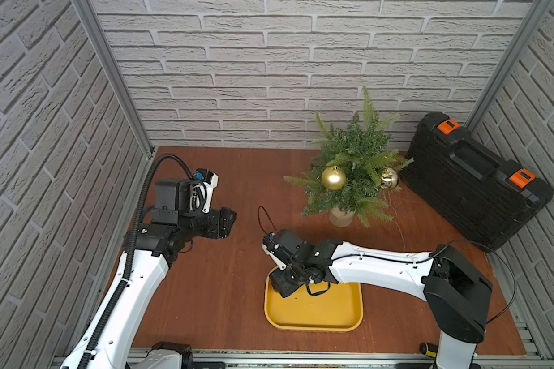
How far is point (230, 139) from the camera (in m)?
1.24
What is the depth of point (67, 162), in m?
0.81
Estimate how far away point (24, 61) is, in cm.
67.0
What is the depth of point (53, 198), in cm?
76.3
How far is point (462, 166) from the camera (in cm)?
88.9
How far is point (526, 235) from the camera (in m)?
0.91
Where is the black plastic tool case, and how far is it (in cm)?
(485, 197), 86.3 cm
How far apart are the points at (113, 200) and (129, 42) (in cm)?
48.9
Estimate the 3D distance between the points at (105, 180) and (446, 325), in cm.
96.4
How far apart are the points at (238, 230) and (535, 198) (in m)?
0.79
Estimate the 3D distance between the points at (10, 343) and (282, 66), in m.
0.95
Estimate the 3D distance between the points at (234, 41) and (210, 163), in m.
0.43
